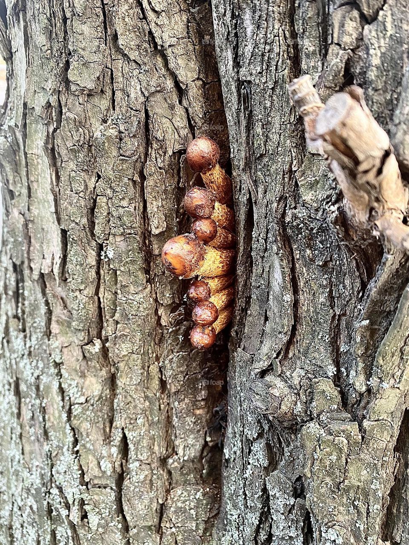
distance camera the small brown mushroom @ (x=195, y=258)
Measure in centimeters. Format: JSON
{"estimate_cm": 33.7}
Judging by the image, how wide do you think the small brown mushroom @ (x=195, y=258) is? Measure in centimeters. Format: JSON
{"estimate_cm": 2.2}
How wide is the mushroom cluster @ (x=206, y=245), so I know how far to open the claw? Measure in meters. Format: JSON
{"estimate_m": 0.040}
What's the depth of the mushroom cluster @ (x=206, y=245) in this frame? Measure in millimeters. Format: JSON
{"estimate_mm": 354}
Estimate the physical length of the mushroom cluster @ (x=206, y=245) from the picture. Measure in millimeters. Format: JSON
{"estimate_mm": 119}
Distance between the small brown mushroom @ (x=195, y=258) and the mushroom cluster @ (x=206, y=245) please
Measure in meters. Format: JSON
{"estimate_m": 0.019}
